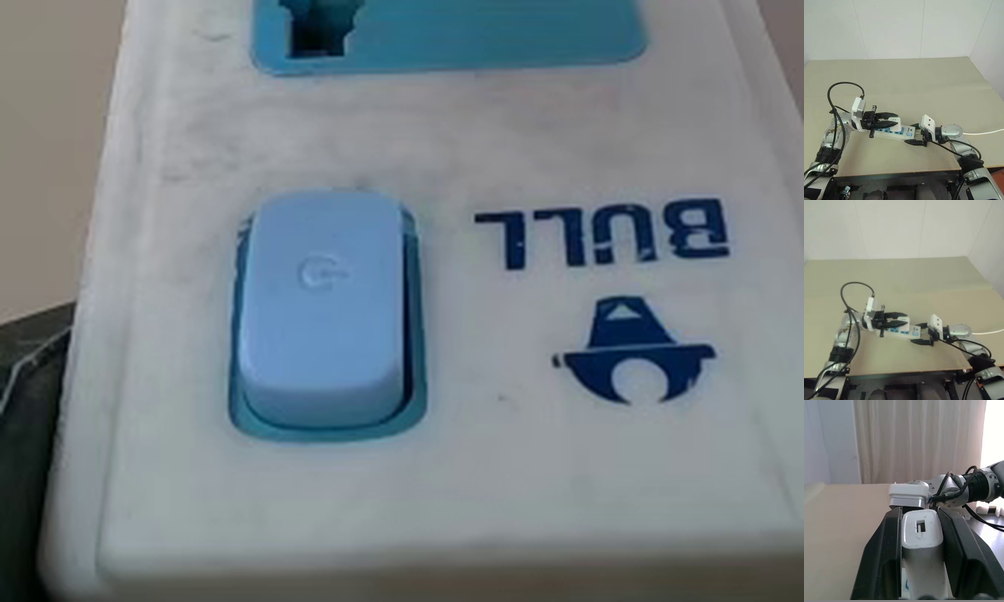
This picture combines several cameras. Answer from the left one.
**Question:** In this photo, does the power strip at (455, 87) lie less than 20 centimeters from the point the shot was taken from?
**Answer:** Yes.

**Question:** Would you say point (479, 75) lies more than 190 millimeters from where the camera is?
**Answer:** No.

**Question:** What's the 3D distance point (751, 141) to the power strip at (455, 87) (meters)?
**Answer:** 0.022 meters.

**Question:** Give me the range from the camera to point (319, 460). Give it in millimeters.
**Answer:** 70 millimeters.

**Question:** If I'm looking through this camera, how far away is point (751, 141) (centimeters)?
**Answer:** 8.4 centimeters.

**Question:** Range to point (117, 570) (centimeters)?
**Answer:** 6.6 centimeters.

